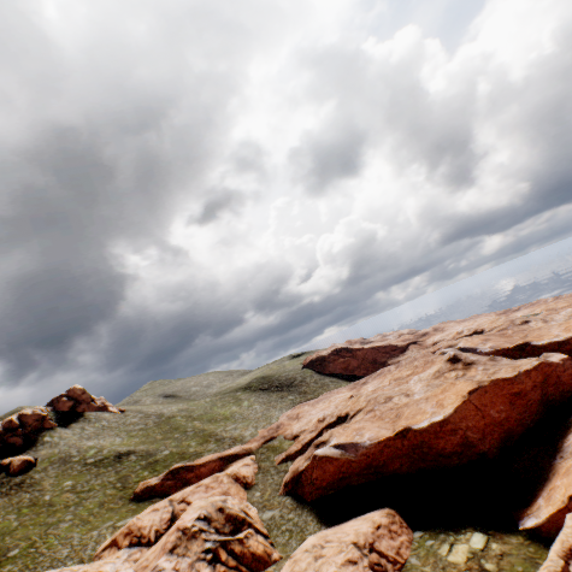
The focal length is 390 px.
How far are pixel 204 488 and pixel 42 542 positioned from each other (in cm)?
1944

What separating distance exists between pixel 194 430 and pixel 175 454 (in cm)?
886

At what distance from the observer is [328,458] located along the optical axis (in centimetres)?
4433

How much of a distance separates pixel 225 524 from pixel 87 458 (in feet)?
131

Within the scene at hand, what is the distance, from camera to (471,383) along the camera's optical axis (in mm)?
46242

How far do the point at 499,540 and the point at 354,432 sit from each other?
1813cm

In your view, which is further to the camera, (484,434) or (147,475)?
(147,475)

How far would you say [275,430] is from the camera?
65.2 m

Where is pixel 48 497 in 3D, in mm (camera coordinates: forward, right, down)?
(55774, -34571, 31340)

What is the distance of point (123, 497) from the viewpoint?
176 feet

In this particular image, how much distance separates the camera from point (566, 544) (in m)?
27.2

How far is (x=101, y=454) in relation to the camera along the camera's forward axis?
6627 centimetres

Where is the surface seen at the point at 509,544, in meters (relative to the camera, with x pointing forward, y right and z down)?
(32.40, 19.74, 22.99)

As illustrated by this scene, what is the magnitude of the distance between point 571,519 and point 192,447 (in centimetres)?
5373

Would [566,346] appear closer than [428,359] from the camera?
Yes

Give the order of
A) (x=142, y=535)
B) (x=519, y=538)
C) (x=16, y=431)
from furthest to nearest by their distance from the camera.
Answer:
(x=16, y=431)
(x=142, y=535)
(x=519, y=538)

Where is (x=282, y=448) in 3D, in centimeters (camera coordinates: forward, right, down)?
(5860, -48, 2558)

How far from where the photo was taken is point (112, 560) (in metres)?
38.9

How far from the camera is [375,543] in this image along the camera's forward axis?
111 ft

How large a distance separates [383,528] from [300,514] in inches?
435

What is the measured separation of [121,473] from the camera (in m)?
59.9

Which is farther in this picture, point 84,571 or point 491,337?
point 491,337

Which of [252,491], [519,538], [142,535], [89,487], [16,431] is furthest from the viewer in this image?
[16,431]
